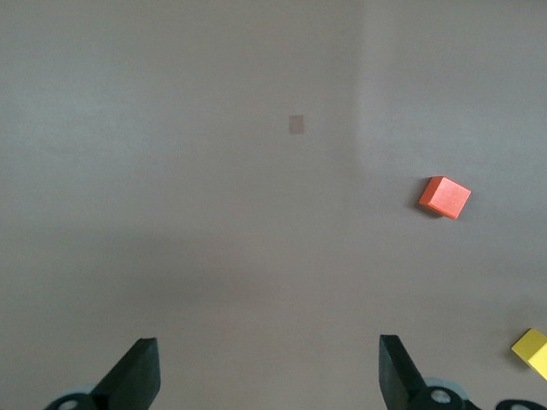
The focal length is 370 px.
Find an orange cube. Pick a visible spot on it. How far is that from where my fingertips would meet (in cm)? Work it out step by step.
Where the fingertips would meet: at (271, 343), depth ≈ 16.4 cm
Orange cube: at (444, 197), depth ≈ 56.0 cm
Ahead = object depth - fingertip depth = 56.0 - 16.4 = 39.6 cm
Right of the fingertips ≈ 23.5 cm
Down from the fingertips ≈ -6.9 cm
Total distance = √(ahead² + right² + down²) = √(39.6² + 23.5² + (-6.9)²) = 46.6 cm
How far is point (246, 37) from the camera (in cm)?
58.5
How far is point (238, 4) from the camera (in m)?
0.581
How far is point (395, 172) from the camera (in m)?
0.597
